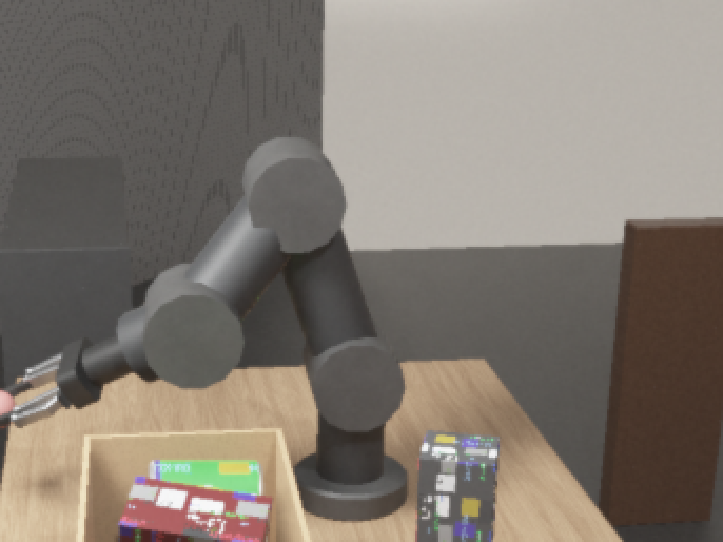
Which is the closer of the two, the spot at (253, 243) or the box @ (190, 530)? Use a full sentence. Measured from the camera, the closer of the spot at (253, 243) and the box @ (190, 530) is the box @ (190, 530).
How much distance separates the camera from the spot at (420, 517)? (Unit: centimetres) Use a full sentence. From the lens, the spot at (420, 517) is about 128 centimetres away.
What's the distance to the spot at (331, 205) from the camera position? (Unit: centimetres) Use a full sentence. The image puts the spot at (331, 205) at a depth of 148 centimetres.
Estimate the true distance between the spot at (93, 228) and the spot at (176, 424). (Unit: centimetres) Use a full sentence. Measured point to point, the spot at (93, 228) and the spot at (176, 424) are 107 centimetres apart.
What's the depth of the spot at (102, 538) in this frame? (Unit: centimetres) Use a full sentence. The range from the camera to the spot at (102, 538) is 141 centimetres.
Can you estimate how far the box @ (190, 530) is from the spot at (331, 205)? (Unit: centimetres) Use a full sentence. The actual distance between the spot at (331, 205) and the box @ (190, 530) is close to 42 centimetres.
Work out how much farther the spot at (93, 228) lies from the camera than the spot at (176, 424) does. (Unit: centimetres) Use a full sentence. The depth gap between the spot at (176, 424) and the farther spot at (93, 228) is 99 centimetres.
